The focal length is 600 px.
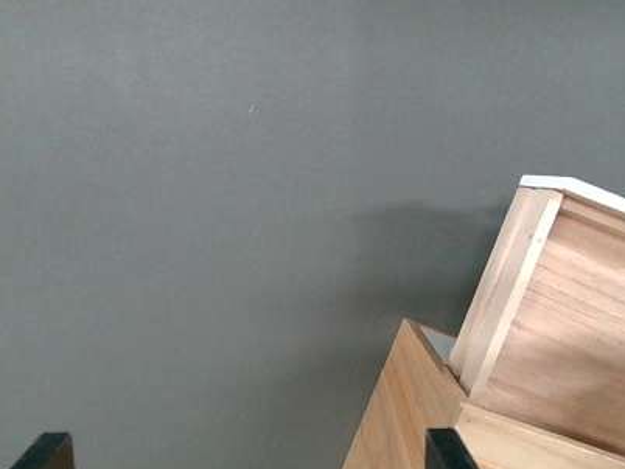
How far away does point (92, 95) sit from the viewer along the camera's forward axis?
563 millimetres

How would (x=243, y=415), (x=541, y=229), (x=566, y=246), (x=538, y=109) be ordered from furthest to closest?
(x=243, y=415)
(x=538, y=109)
(x=566, y=246)
(x=541, y=229)

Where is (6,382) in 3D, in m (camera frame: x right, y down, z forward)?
(-0.317, 0.154, 0.609)

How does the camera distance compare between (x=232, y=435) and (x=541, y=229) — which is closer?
(x=541, y=229)

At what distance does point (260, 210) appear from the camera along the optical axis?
0.587m

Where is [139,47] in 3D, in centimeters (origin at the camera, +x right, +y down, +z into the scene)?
(-16.2, -17.4, 55.7)

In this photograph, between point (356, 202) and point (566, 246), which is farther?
point (356, 202)

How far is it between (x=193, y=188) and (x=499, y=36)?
32.2 centimetres

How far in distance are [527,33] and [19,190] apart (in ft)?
1.661

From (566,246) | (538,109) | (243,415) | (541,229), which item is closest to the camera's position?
(541,229)

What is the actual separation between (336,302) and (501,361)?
17.6cm

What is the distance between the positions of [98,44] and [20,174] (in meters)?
0.147

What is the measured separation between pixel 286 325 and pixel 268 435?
123mm

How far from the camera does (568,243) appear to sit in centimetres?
47.8

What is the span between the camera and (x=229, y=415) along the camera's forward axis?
0.622 meters

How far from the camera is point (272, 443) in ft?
2.064

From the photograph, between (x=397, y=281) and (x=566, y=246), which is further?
(x=397, y=281)

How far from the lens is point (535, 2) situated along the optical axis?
56.3cm

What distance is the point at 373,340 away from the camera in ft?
2.013

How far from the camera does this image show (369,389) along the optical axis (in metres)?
0.621

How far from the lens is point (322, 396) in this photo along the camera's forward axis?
62.2 cm

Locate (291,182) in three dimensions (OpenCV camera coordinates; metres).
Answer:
(-0.021, -0.050, 0.583)

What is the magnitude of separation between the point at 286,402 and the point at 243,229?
188 mm
